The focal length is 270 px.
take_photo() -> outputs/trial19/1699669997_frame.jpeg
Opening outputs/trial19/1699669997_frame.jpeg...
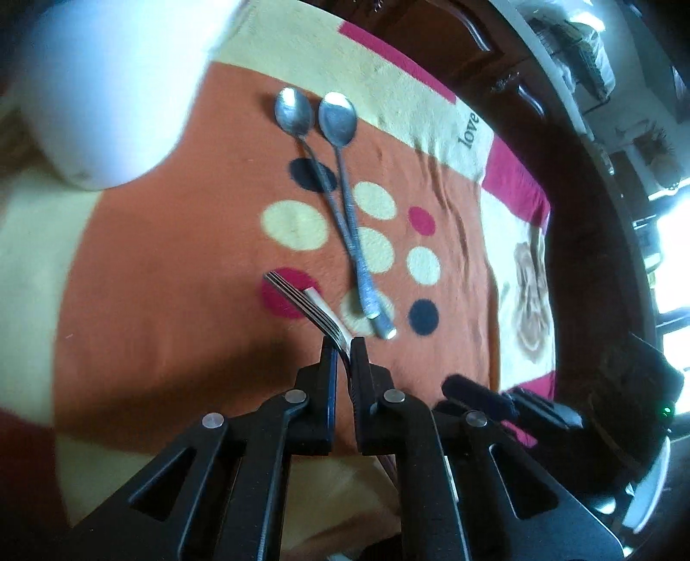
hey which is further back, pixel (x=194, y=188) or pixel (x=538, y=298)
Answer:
Pixel (x=538, y=298).
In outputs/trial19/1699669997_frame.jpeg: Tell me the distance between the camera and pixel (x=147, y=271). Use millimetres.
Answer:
102 millimetres.
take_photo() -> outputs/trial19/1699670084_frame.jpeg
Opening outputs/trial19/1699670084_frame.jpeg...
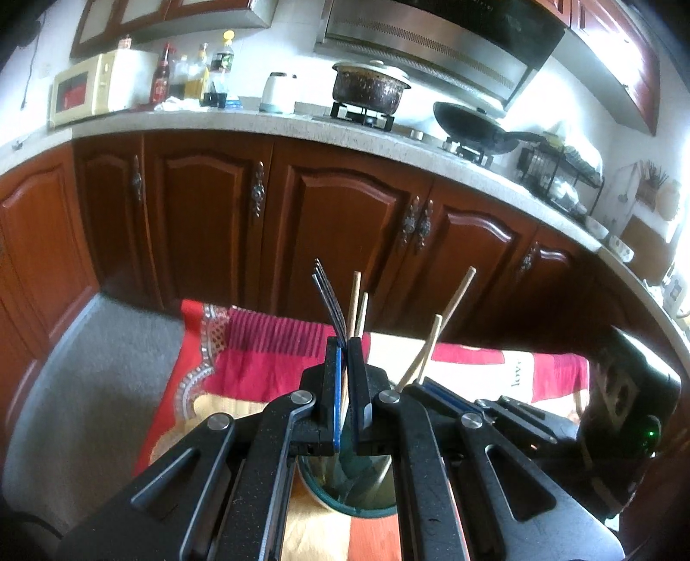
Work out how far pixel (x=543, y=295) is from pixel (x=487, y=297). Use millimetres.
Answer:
278 millimetres.
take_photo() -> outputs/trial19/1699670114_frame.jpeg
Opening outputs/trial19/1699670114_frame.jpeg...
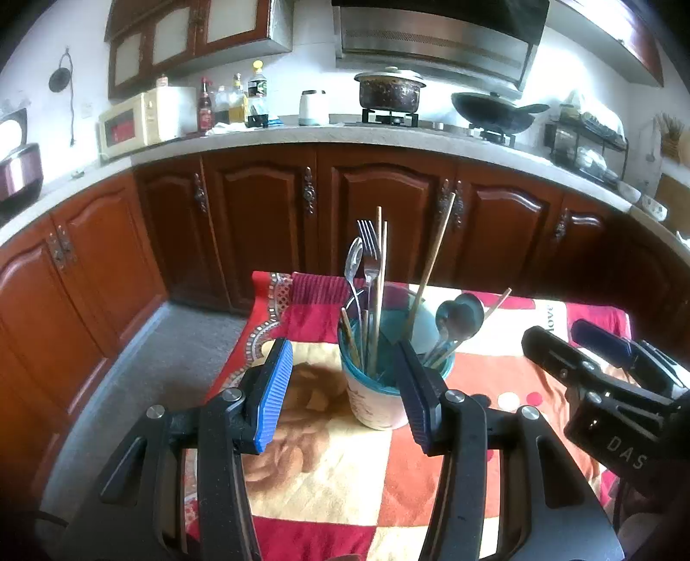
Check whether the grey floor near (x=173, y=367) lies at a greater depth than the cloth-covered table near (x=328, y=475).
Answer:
Yes.
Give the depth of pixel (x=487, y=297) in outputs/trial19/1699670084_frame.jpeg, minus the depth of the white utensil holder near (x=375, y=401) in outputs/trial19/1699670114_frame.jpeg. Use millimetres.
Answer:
590 millimetres.
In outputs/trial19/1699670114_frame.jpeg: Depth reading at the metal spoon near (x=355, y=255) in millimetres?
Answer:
244 millimetres.
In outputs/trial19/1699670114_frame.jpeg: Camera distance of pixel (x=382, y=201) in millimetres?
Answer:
747 millimetres.
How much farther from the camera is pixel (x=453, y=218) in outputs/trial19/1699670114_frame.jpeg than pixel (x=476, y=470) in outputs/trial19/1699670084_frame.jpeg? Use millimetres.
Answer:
686 millimetres.
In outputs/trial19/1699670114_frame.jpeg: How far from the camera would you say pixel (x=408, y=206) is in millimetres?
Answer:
740 millimetres.
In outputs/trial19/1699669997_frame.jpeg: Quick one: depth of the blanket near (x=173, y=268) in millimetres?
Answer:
110 millimetres.
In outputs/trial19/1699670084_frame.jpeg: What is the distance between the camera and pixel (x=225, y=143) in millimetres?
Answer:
544 millimetres.
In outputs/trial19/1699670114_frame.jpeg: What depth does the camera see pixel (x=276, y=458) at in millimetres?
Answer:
254 millimetres.
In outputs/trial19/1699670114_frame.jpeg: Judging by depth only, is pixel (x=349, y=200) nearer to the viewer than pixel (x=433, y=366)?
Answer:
No.
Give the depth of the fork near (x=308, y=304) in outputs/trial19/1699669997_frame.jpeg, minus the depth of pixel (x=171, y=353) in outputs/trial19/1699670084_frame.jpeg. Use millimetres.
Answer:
-702 millimetres.
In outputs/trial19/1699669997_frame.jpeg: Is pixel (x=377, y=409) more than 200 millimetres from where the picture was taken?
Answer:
No.
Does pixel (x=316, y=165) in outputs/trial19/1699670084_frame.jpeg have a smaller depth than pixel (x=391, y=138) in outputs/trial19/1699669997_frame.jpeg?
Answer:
No.
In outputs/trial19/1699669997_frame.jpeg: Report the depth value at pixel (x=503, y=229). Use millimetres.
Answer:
318 millimetres.
